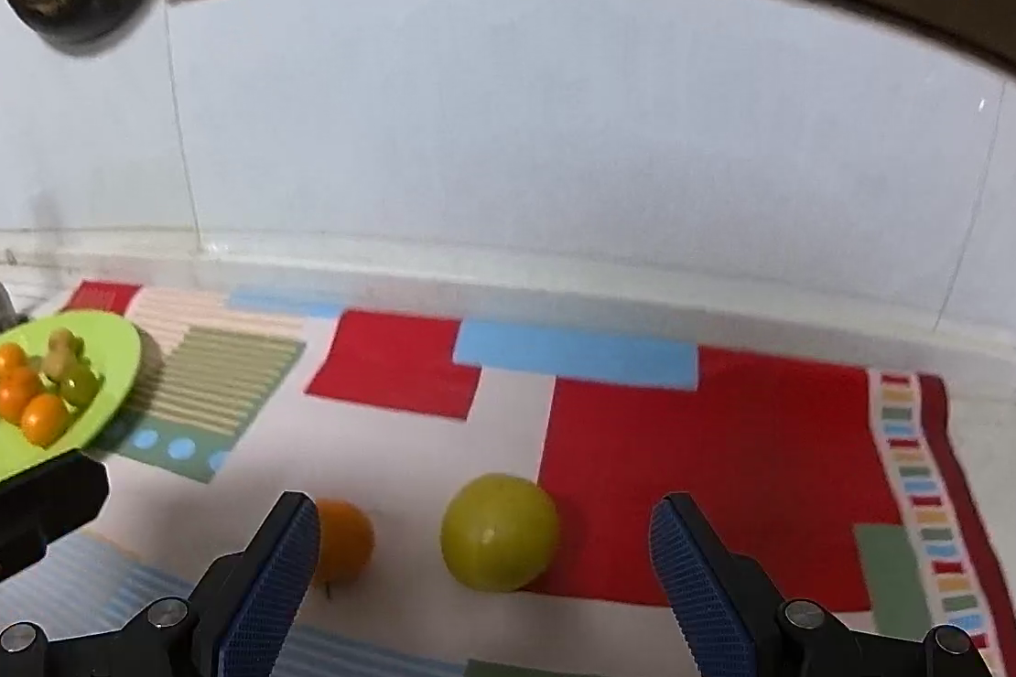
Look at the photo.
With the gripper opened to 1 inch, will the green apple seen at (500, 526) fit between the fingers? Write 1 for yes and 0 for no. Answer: 0
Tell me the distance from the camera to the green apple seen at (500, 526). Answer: 8.3 inches
